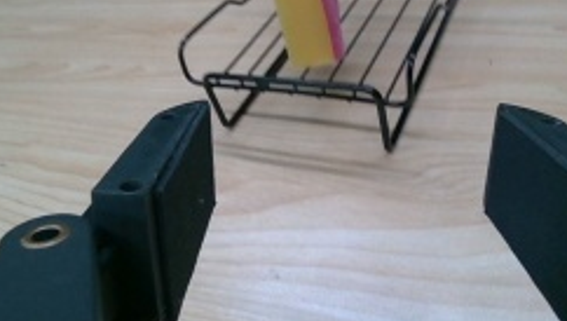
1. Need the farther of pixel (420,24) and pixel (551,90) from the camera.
pixel (420,24)
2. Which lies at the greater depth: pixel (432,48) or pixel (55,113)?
pixel (55,113)
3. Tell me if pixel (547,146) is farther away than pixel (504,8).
no
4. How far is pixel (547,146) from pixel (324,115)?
23.4 cm
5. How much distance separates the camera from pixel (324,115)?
31.2 cm
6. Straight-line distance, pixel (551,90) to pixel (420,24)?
11.5 cm
